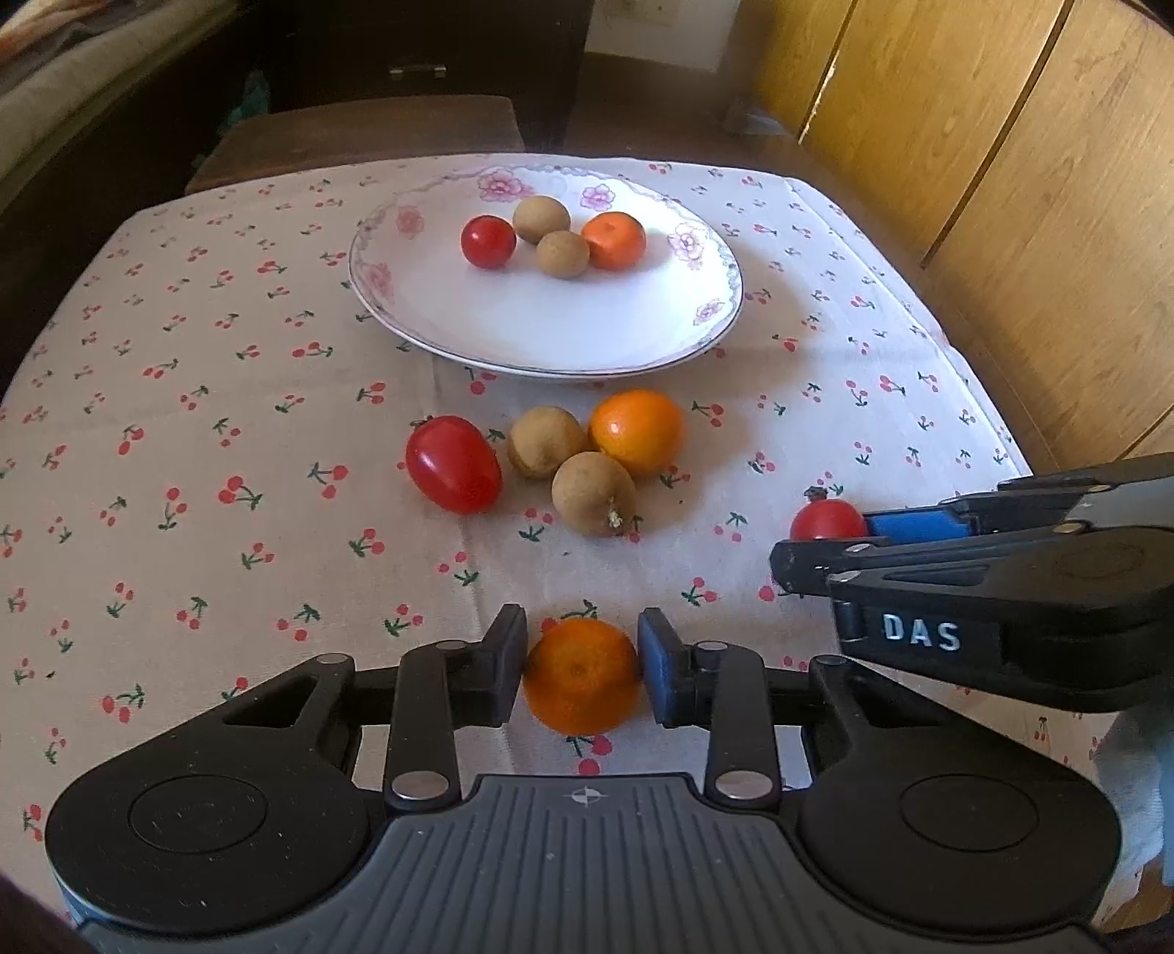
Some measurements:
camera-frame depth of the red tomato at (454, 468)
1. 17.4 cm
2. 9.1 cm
1.
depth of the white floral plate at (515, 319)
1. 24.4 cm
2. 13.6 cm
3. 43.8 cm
1.
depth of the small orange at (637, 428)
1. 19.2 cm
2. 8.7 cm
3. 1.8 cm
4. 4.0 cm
1.
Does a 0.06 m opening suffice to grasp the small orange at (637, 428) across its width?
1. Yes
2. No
1.
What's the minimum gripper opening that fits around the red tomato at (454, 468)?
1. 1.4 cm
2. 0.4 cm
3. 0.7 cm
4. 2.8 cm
4.
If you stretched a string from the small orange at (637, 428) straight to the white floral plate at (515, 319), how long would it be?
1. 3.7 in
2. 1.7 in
1.
